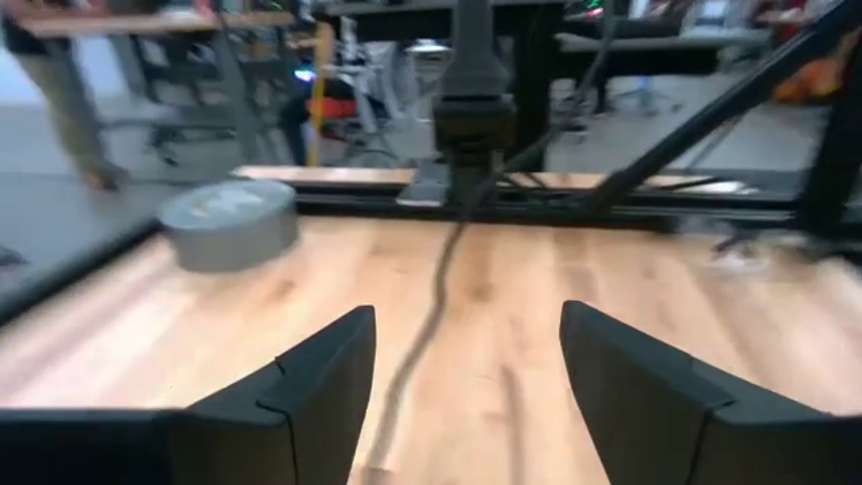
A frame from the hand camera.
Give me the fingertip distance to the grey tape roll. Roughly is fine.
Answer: Around 39cm.
